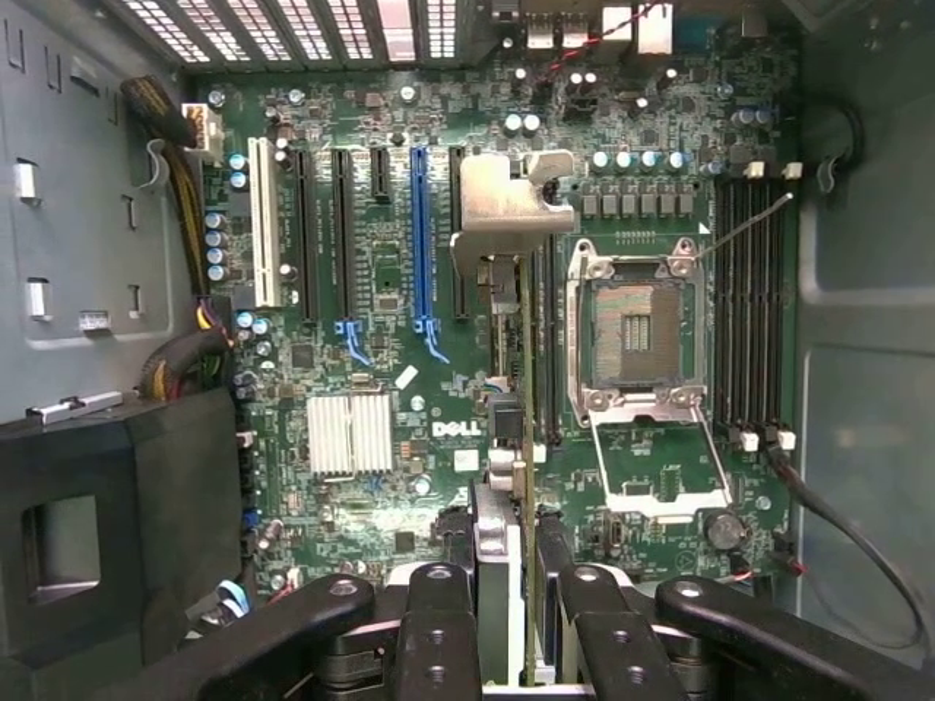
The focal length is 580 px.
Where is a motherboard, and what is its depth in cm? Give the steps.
Position in the image: (384, 349)
Edge pixels: (236, 324), (794, 302)
Size in pixels = √((794 − 236)² + (324 − 302)²) = 558 px
Real size ≈ 30.3 cm
Distance = focal length × real size / size in pixels = 580 × 30.3 / 558 = 31.5 cm
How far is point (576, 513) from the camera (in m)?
0.32
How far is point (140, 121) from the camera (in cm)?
25.6
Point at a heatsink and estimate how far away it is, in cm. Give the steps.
Position in the image: (348, 424)
Edge pixels: (308, 437), (390, 433)
Size in pixels = √((390 − 308)² + (437 − 433)²) = 82 px
Real size ≈ 4.4 cm
Distance = focal length × real size / size in pixels = 580 × 4.4 / 82 = 31.1 cm
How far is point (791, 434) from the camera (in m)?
0.30
